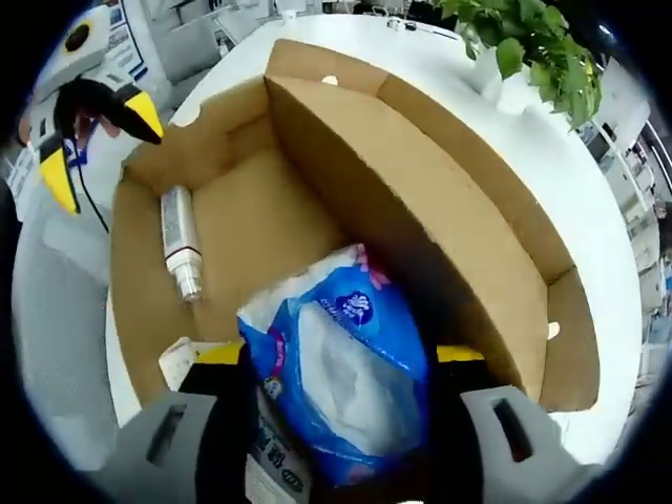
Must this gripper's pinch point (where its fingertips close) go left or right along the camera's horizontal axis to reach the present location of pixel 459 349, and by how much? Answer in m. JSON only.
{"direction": "right", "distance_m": 0.044}

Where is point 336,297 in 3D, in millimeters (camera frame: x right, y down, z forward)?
(0, 24, 107)

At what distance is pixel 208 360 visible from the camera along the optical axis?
3.11 inches

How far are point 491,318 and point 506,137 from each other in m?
0.348

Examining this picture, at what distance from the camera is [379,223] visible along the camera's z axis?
112 millimetres

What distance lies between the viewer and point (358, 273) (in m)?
0.117

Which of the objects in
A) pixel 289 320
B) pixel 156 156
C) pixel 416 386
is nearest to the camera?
pixel 416 386

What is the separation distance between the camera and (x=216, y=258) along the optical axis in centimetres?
16.7

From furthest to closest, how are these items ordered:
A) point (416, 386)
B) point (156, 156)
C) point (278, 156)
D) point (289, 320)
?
1. point (278, 156)
2. point (156, 156)
3. point (289, 320)
4. point (416, 386)

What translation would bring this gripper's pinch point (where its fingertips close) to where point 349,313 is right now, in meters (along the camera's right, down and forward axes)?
(-0.005, -0.024, -0.026)

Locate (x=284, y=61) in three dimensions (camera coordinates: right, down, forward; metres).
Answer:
(-0.046, -0.163, 0.138)

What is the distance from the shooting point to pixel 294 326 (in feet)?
0.335

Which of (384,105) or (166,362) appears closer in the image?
(166,362)

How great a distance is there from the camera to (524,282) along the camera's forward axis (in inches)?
4.06

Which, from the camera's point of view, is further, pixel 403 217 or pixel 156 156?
pixel 156 156

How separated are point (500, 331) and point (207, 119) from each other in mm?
236

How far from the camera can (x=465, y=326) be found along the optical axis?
8.0 cm

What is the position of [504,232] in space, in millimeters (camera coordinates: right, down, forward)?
(131, -12, 136)

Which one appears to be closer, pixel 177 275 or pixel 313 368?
pixel 313 368

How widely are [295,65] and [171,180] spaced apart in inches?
6.17

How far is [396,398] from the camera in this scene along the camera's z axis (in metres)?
0.080

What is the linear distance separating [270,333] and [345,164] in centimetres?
9.9

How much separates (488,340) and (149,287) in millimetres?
194

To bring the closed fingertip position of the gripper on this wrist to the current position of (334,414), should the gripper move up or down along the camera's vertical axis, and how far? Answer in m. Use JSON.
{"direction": "down", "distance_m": 0.021}

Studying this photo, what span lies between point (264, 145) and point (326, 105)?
0.331 ft

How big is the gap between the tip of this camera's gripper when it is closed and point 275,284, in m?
0.071

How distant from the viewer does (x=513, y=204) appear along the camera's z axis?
15.3 centimetres
